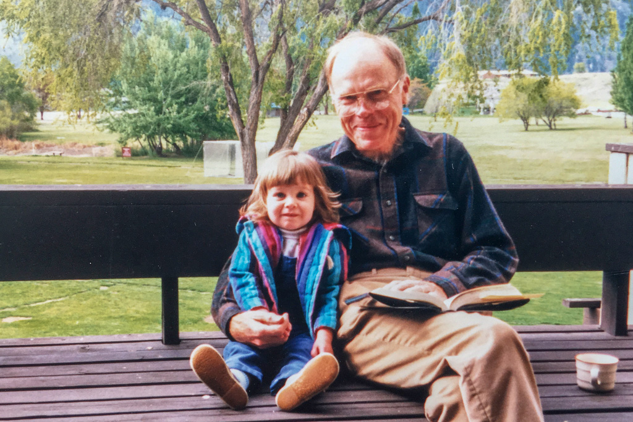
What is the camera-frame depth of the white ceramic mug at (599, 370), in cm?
155.1
